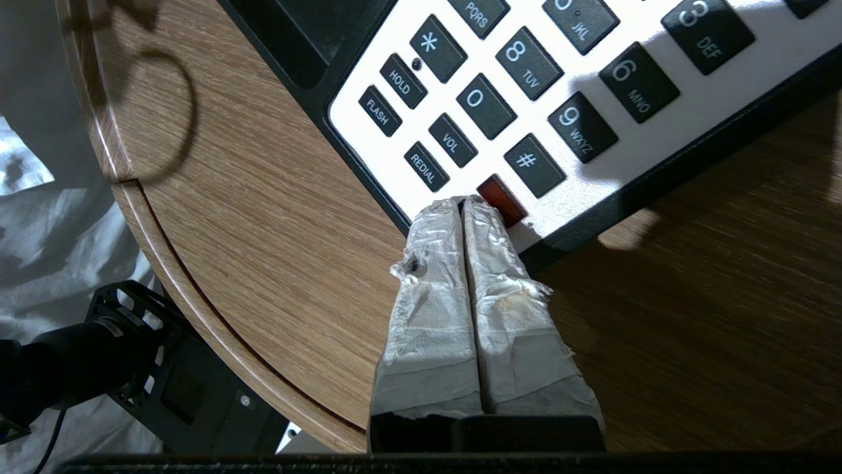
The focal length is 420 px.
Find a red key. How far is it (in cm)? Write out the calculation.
Position in the image: (501, 200)
Endpoints: (485, 180), (518, 222)
Apparent size = √((518 − 485)² + (222 − 180)²) = 53 px
Real size ≈ 1.5 cm
Depth = focal length × real size / apparent size = 420 × 1.5 / 53 = 11.9 cm
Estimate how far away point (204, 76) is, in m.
0.20
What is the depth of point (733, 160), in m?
0.12
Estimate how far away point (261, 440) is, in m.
0.47
